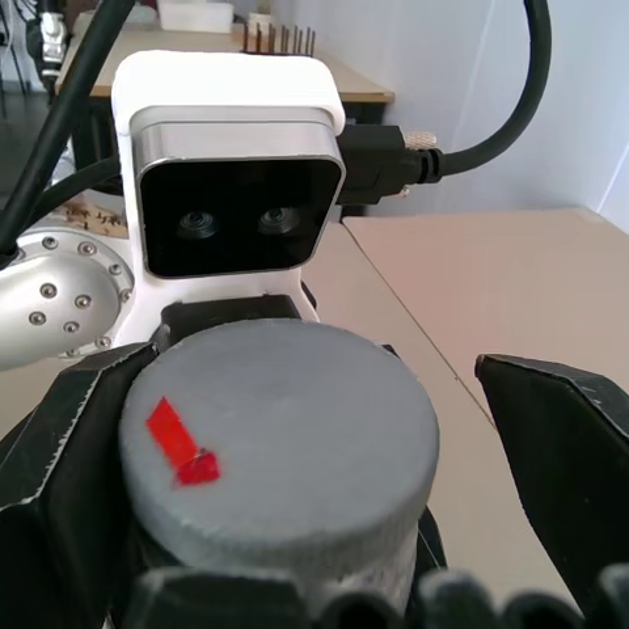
object width the grey lid - 4.5 cm.
lens-to-grey lid distance - 7.6 cm.
